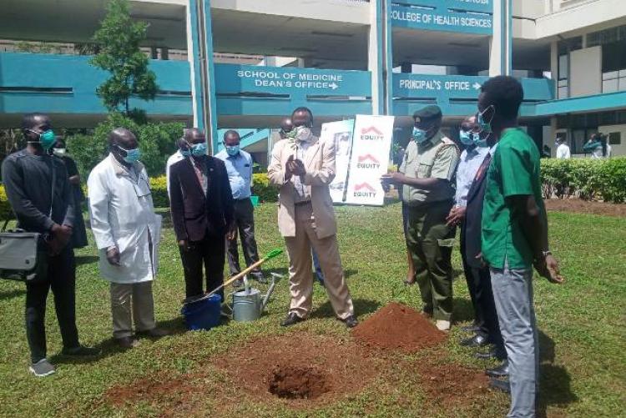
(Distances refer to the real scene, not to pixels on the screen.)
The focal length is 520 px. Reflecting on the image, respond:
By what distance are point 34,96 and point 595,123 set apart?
23.5 meters

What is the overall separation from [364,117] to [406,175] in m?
6.09

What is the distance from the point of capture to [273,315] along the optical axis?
17.7 feet

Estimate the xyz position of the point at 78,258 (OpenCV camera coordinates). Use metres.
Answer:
(-4.02, 0.85, 8.99)

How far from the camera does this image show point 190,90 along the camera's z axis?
1792cm

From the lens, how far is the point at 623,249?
8.06 m

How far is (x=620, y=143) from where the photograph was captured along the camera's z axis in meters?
23.6

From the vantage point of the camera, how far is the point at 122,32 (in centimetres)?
1131

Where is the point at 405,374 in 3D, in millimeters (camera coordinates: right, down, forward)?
(688, 1232, 3902)

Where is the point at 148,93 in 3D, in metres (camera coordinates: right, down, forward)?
(-3.74, -2.62, 11.89)

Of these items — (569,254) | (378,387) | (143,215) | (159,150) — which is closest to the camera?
(378,387)

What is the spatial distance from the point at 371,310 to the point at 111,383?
2603 mm

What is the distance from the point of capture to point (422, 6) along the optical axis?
2145cm

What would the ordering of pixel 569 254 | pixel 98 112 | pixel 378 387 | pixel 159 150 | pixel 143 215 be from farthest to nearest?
1. pixel 98 112
2. pixel 159 150
3. pixel 569 254
4. pixel 143 215
5. pixel 378 387

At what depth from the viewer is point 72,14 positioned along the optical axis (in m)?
17.7

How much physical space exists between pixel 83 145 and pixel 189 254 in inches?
283

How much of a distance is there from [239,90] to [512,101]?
16.6m

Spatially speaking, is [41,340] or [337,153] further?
[337,153]

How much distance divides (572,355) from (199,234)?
11.3ft

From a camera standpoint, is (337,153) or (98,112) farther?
(98,112)

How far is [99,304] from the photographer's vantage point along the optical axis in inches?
242

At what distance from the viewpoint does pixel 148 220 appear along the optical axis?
15.7 ft

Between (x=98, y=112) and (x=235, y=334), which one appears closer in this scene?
(x=235, y=334)
